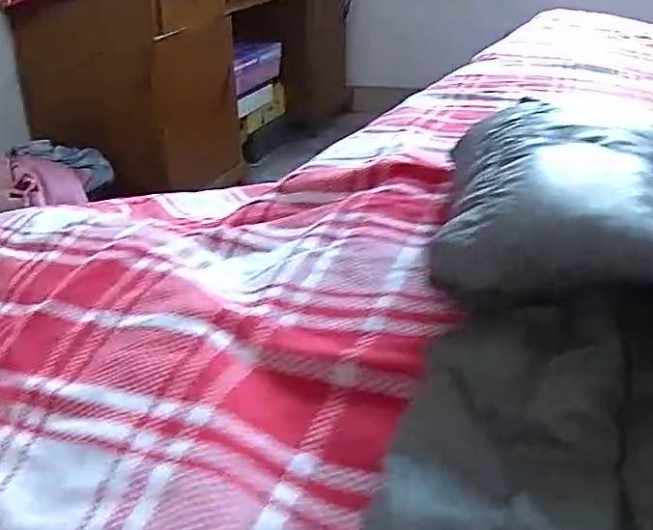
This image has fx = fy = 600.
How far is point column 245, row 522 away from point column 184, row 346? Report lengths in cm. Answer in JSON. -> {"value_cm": 8.7}
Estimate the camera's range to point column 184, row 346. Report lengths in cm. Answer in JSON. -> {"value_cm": 23.0}
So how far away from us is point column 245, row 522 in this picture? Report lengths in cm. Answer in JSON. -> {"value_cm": 16.2}
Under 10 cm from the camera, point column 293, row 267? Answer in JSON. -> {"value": false}
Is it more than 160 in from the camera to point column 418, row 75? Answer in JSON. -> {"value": false}
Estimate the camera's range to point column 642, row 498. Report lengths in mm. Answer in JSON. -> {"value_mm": 136}
